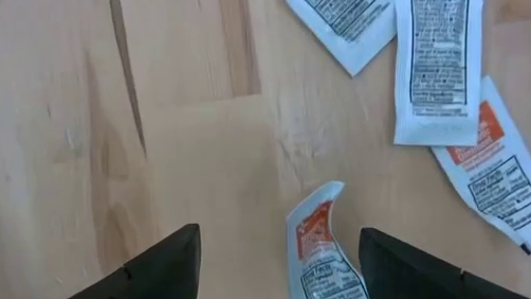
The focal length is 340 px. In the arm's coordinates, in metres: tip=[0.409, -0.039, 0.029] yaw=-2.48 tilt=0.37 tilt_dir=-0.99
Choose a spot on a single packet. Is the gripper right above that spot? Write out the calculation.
Single packet: at (329, 274)
Going straight down, the gripper lands at: (279, 234)
Offset right in the image ≈ 0.019 m
Offset up in the image ≈ -0.015 m
Image right, in the arm's axes = (cos(yaw), sin(yaw)) = (cos(-2.48), sin(-2.48)) = (-0.789, -0.614)
Image up, in the arm's axes = (-sin(yaw), cos(yaw)) = (0.614, -0.789)
Move = offset right × image right + offset up × image up = 0.019 × (-0.789, -0.614) + (-0.015) × (0.614, -0.789) = (-0.024, 0.000) m
New position = tip + move = (0.409, -0.039) + (-0.024, 0.000) = (0.385, -0.039) m
Distance to move = √((-0.024)² + 0.000²) = 0.024 m
Lined up (within 0.02 m)? 0.024 ≥ 0.02, so no
